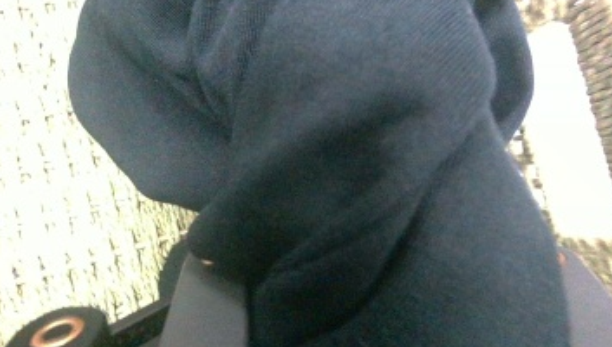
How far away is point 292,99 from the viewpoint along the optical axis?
0.061m

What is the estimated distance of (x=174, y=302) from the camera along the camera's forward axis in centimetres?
7.0

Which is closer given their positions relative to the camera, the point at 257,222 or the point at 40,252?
the point at 257,222

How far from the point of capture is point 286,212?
67 mm

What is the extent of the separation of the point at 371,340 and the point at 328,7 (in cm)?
5.5

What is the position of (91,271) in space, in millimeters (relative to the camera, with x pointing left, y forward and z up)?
(96, 173, -44)

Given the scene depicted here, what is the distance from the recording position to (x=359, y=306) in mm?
65

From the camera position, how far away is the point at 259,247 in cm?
7.2

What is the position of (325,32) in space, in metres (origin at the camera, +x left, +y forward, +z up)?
(-0.003, 0.059, 0.022)

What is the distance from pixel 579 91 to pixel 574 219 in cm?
8.9

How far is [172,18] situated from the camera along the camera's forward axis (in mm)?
90

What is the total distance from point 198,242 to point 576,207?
0.263 metres

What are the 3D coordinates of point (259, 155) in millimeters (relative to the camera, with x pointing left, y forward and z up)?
(8, 65, 3)

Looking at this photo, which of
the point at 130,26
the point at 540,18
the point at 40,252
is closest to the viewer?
the point at 130,26

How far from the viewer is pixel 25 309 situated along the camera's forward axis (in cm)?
16.7

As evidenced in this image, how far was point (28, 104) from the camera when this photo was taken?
0.569 ft

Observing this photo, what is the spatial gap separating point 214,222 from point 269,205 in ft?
0.045

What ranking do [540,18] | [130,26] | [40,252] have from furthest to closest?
[540,18] → [40,252] → [130,26]

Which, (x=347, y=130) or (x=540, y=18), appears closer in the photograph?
(x=347, y=130)

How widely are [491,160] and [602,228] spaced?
25.8 centimetres

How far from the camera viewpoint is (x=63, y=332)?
0.212 feet

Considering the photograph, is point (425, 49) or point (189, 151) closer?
point (425, 49)

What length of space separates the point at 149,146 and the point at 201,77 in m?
0.033
